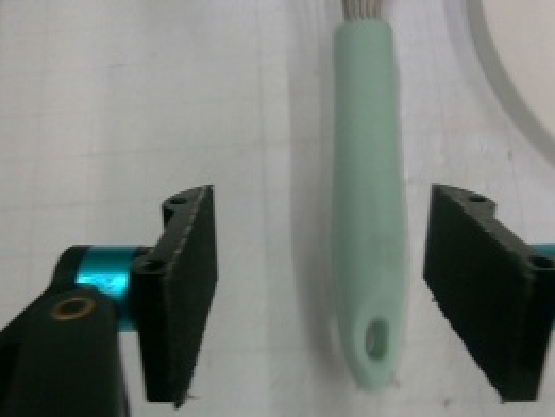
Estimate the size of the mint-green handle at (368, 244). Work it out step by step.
Physical size: about 12.6 cm
Endpoints: (368, 20), (368, 388)
Size in the image = 388 - 20 = 368 px
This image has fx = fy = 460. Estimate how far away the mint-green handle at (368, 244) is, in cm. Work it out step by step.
Depth = focal length * physical size / size in the image = 460 * 12.6 / 368 = 15.8 cm
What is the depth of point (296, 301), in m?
0.171
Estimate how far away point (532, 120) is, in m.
0.170
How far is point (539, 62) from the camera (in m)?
0.172
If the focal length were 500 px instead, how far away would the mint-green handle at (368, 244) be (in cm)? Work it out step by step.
Depth = focal length * physical size / size in the image = 500 * 12.6 / 368 = 17.1 cm
